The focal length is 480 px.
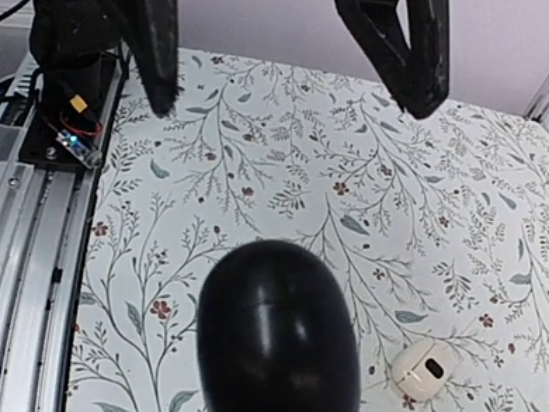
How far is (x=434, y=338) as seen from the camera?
41.1 centimetres

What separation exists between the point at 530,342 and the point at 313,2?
52.7cm

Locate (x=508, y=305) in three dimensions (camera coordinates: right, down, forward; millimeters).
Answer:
(249, 107, 460)

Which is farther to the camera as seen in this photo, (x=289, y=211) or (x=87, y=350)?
(x=289, y=211)

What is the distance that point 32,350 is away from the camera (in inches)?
12.22

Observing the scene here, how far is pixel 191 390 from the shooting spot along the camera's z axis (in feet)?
1.07

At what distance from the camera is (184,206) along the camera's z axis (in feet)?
1.44

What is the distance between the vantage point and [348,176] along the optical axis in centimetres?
52.5

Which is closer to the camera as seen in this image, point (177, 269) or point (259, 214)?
point (177, 269)

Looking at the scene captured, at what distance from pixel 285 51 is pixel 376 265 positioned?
1.294 ft

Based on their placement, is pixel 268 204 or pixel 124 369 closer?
pixel 124 369

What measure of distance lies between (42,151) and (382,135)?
40.4 cm

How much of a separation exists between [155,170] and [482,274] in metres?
0.36

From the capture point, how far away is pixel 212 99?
55.5cm

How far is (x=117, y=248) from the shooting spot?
38.9 centimetres

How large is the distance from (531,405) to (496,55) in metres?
0.59

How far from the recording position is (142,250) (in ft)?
1.30

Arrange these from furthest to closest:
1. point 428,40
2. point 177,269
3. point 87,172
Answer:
point 87,172 → point 177,269 → point 428,40

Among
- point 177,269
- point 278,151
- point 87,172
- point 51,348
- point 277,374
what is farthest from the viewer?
point 278,151

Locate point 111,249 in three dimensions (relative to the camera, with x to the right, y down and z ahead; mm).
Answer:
(-137, 37, 387)

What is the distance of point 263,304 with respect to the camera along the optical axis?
6.5cm

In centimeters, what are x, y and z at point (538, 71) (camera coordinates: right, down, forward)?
(48.6, -24.7, 76.6)

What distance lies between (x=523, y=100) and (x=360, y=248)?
0.58 meters
